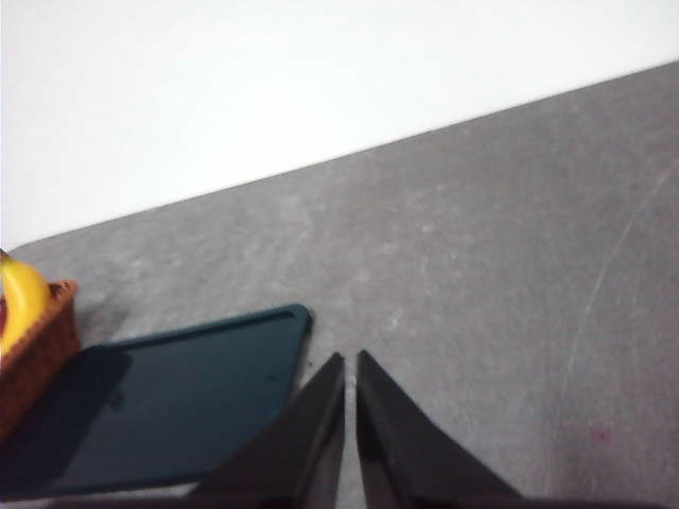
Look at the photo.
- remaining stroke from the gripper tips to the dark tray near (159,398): 22.5 centimeters
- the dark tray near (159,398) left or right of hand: left
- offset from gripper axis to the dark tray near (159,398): left 15.7 centimeters, then down 18.5 centimeters
